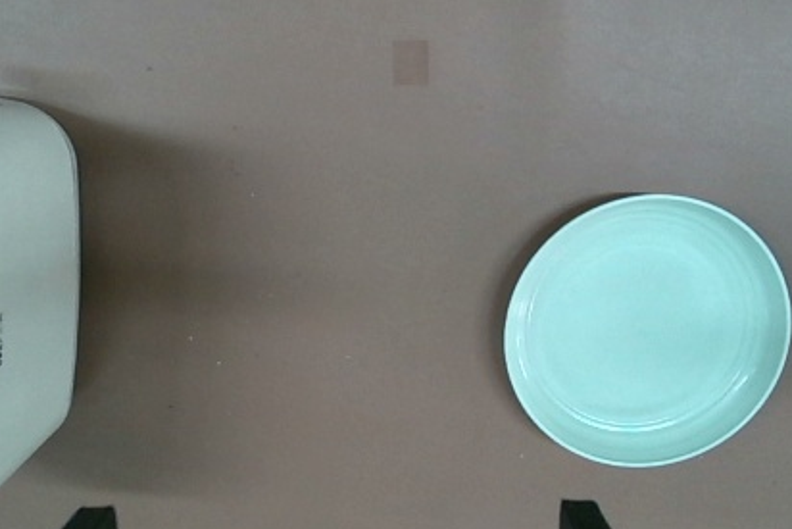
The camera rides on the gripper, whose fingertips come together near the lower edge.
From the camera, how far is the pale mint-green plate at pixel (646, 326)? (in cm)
53.1 cm
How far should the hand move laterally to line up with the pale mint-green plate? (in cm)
right 19.3 cm
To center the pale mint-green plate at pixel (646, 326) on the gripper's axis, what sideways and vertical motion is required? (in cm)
right 19.3 cm, then down 3.2 cm
